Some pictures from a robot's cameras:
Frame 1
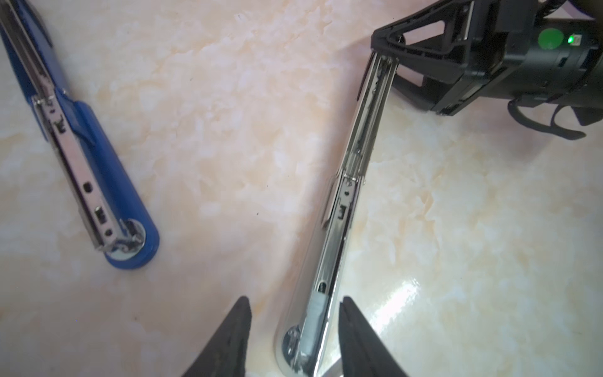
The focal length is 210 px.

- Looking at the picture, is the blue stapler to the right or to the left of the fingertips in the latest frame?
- left
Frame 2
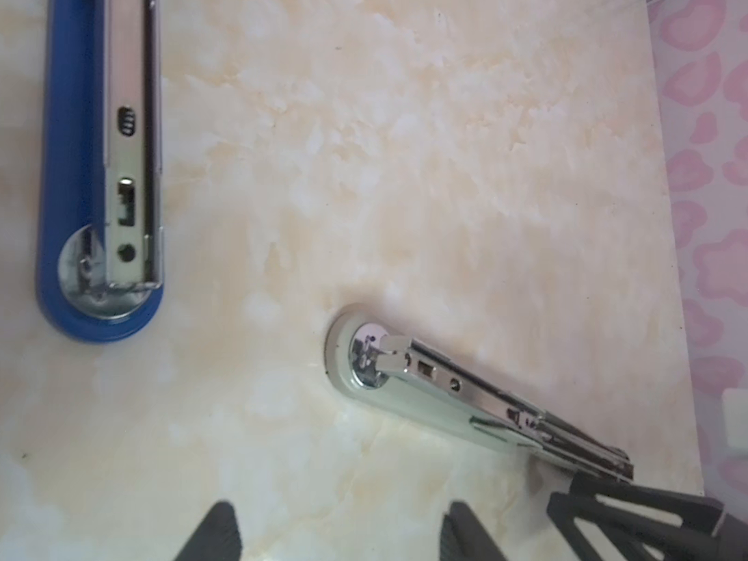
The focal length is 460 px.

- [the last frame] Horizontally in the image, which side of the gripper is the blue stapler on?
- left
